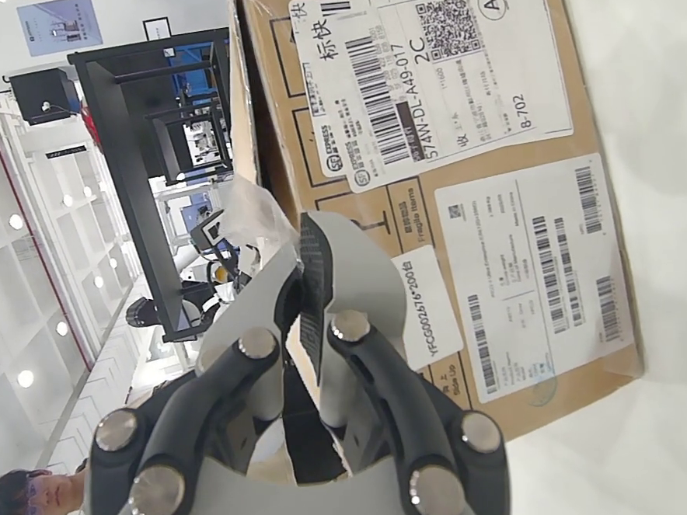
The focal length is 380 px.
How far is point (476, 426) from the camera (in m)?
0.069
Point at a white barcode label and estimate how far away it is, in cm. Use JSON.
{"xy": [524, 248], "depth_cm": 17.3}
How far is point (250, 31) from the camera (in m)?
0.149
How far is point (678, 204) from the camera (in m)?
0.151
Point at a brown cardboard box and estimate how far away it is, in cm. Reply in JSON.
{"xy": [273, 126], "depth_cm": 15.3}
